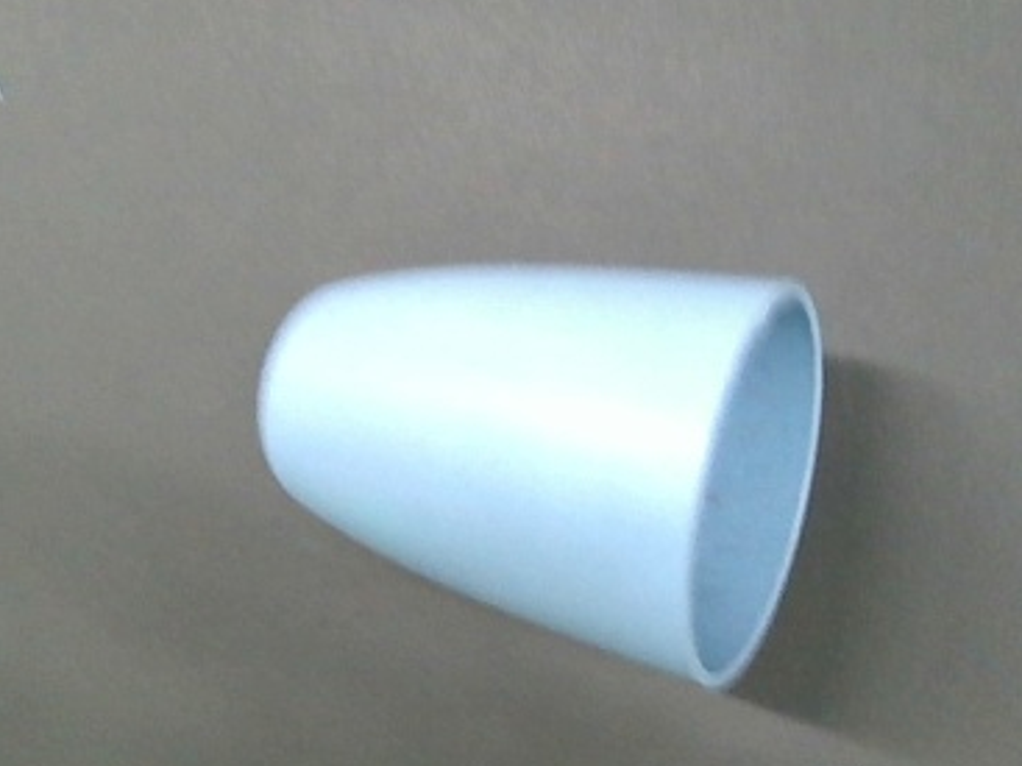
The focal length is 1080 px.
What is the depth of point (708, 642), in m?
0.216
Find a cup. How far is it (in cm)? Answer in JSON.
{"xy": [575, 447], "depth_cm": 19.7}
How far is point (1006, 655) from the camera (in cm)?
23.1
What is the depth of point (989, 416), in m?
0.232
